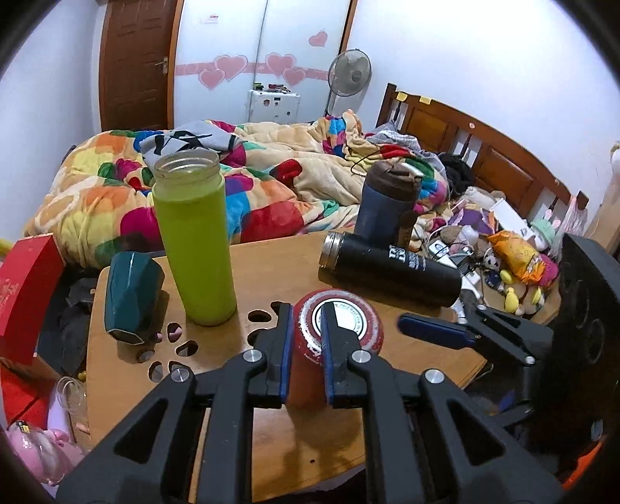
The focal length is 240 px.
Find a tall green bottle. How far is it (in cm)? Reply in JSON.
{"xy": [188, 189], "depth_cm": 14.9}
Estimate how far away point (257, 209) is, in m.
0.543
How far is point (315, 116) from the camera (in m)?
2.092
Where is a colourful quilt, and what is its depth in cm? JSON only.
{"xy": [293, 179], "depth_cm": 66.7}
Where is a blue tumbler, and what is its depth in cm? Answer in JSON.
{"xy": [390, 189], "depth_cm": 29.1}
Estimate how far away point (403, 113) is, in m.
1.361
